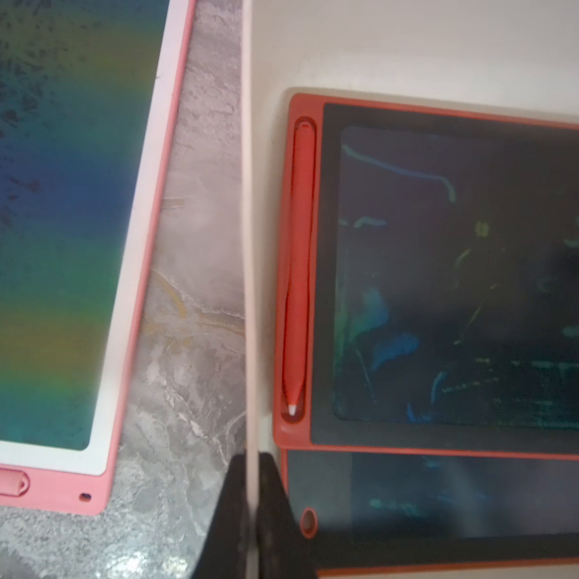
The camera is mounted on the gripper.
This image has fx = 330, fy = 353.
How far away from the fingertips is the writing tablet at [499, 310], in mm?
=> 131 millimeters.
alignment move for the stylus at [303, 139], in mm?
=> Right 22 millimeters / up 77 millimeters.
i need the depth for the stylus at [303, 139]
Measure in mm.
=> 143 millimeters.
